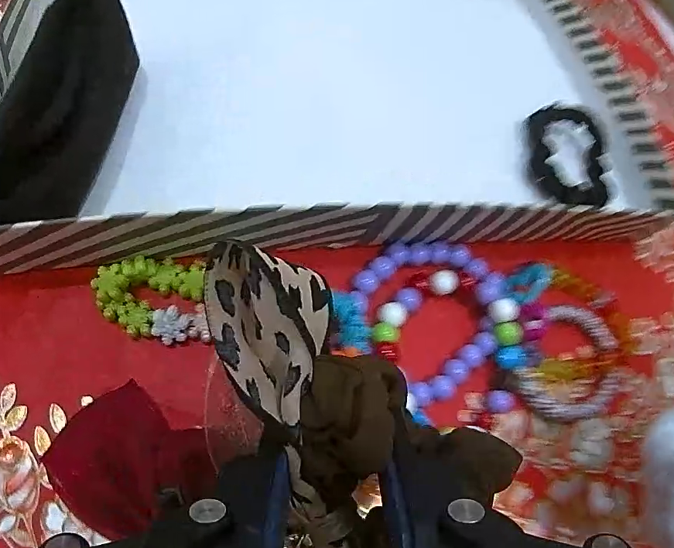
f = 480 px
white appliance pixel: no white appliance in this image
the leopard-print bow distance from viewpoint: 103 mm
